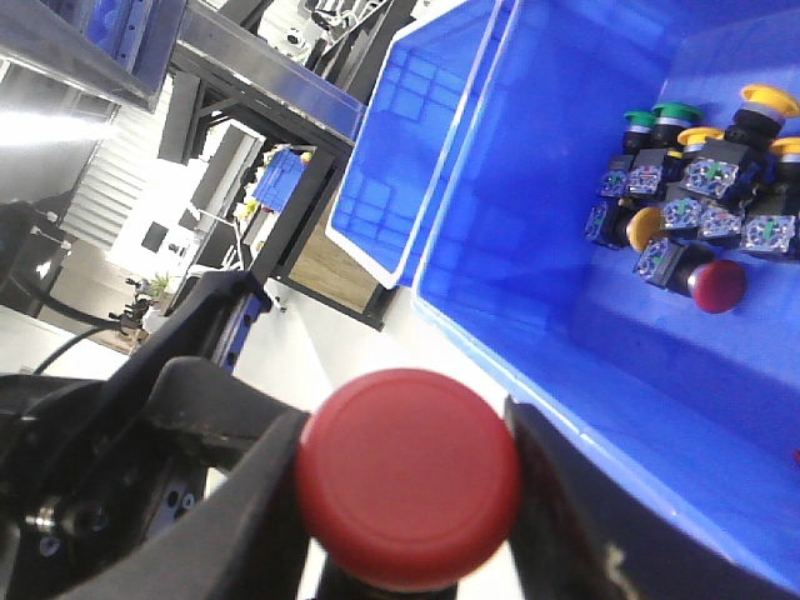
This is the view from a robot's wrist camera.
A grasp on the red button @ x=409, y=463 requires a jaw opening of about 33 mm.
Along the camera's viewing axis, the red button @ x=409, y=463 is 92 mm out.
